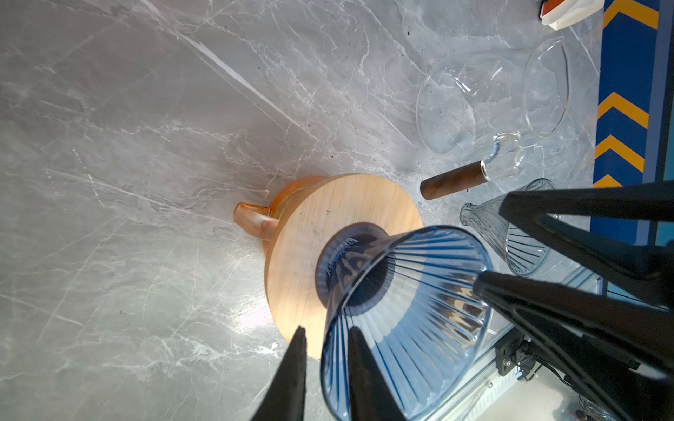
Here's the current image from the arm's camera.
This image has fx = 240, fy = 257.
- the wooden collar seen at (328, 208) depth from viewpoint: 14.2 centimeters
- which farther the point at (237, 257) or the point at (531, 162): The point at (531, 162)
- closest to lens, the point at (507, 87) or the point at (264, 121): The point at (264, 121)
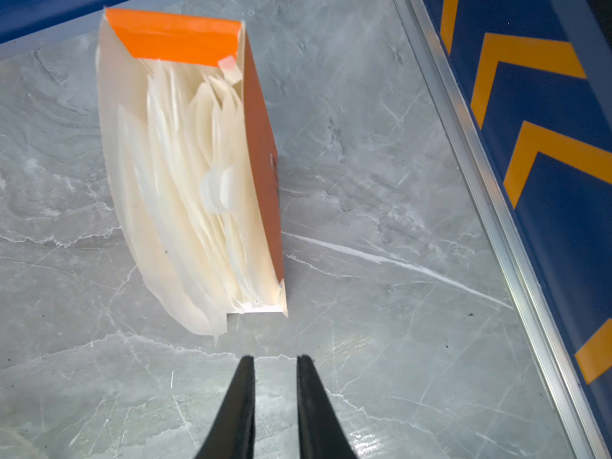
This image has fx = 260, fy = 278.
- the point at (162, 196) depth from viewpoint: 10.3 centimeters
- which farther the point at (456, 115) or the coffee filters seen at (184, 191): The point at (456, 115)
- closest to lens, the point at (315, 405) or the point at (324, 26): The point at (315, 405)
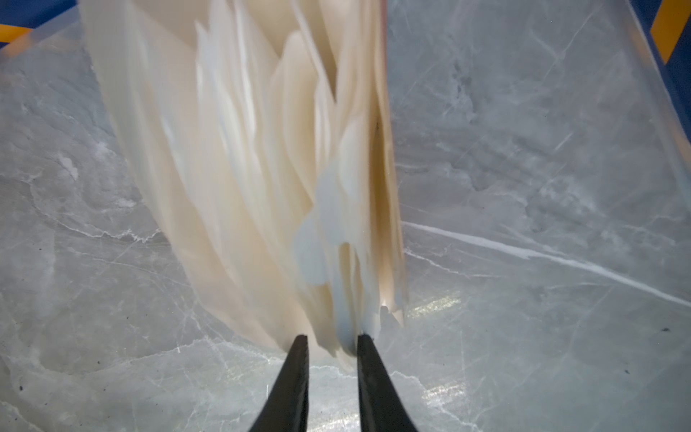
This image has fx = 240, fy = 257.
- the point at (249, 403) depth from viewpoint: 16.8 centimeters
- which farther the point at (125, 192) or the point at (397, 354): The point at (125, 192)
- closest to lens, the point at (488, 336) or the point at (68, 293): The point at (488, 336)
